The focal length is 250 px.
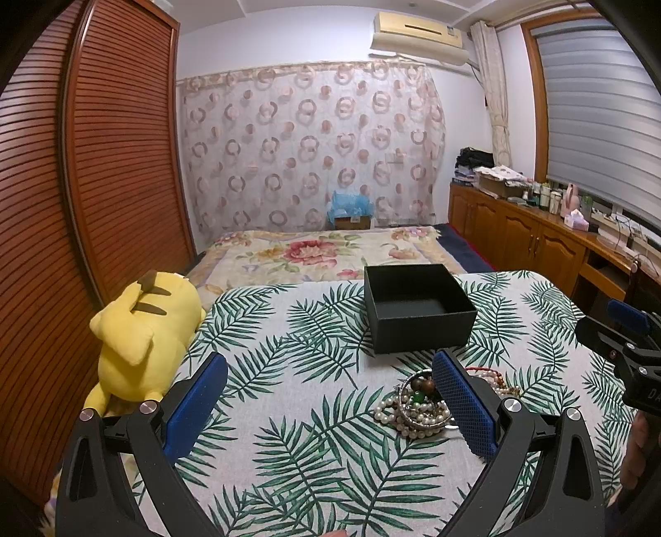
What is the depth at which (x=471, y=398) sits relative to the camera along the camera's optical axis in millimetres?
72

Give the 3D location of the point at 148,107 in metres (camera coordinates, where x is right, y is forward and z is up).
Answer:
(-0.783, 0.681, 0.745)

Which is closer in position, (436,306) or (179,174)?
(436,306)

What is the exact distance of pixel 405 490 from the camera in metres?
0.151

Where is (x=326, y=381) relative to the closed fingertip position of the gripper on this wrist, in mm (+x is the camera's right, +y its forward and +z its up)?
(-4, 137, -76)

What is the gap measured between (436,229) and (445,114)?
1263 mm

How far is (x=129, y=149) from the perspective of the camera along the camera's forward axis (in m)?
0.642

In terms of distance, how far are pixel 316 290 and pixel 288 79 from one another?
80.92 inches

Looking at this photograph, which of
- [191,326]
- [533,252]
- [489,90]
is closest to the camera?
[191,326]

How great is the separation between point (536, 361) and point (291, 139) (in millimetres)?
2128

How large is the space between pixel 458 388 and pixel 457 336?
232mm

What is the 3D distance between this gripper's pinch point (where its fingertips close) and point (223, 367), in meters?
0.055

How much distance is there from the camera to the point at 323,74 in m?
1.582

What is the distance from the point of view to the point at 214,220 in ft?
6.870

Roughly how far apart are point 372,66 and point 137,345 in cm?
238.4

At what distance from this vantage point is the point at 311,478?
169mm

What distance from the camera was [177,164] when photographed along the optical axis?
102.8 centimetres

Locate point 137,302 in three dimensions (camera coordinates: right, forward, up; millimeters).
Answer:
(-484, 501, -55)

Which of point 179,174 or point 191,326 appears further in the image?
point 179,174

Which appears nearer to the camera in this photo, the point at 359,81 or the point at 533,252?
the point at 533,252

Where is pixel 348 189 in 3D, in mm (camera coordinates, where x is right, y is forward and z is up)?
(159, 2103, 790)

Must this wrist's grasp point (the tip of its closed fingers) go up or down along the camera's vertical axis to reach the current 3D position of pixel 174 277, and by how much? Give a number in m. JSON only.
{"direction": "up", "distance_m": 0.044}

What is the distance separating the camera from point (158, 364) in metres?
0.440

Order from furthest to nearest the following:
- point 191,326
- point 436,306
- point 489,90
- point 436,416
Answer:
point 489,90 > point 191,326 > point 436,306 > point 436,416

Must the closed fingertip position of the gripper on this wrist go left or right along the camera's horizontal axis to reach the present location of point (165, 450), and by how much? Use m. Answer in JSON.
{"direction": "left", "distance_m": 0.048}

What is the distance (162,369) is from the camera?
1.459 ft

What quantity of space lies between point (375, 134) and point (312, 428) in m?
2.192
